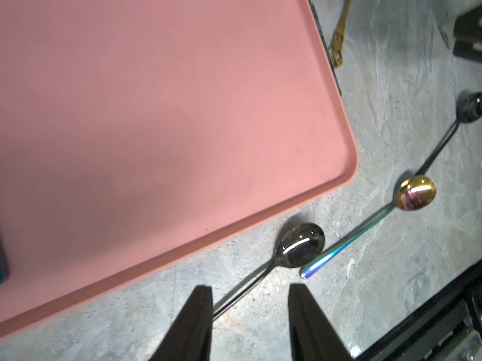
[request] If the teal handle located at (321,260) slid a bit rightward in the camera's view, would the room between it and the gripper become larger or smaller?
[reply] larger
[request] Judged from the camera's view, is the sentence 'the teal handle is not on the gripper's right' false or true?
[reply] false
